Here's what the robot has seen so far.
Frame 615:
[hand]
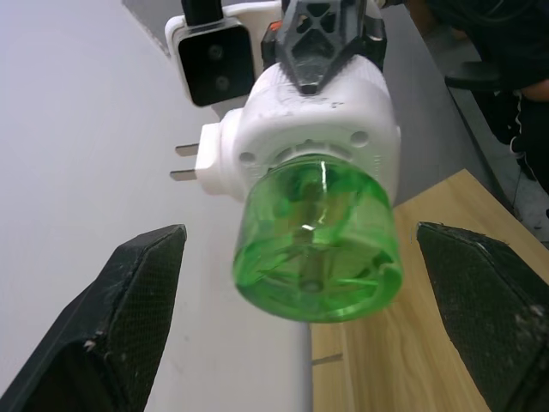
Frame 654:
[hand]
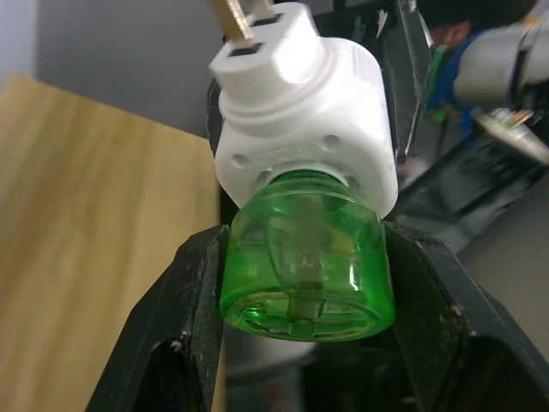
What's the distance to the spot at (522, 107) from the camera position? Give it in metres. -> The camera is 0.258 m from the spot at (522, 107).
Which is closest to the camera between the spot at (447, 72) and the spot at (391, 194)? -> The spot at (391, 194), I think.
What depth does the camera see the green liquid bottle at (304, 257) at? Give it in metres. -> The camera is 0.070 m from the green liquid bottle at (304, 257).
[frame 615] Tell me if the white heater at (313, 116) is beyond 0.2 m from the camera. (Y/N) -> N.
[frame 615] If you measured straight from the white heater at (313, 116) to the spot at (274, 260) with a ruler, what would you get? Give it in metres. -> Around 0.041 m, point to point.
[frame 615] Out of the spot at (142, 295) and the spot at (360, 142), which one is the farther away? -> The farther one is the spot at (360, 142).
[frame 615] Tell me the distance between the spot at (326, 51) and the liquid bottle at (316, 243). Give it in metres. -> It comes to 0.059 m.
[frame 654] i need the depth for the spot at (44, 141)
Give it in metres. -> Estimated at 0.401 m.
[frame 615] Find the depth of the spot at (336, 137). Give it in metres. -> Close to 0.096 m.
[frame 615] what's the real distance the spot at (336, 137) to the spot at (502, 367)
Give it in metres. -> About 0.066 m.
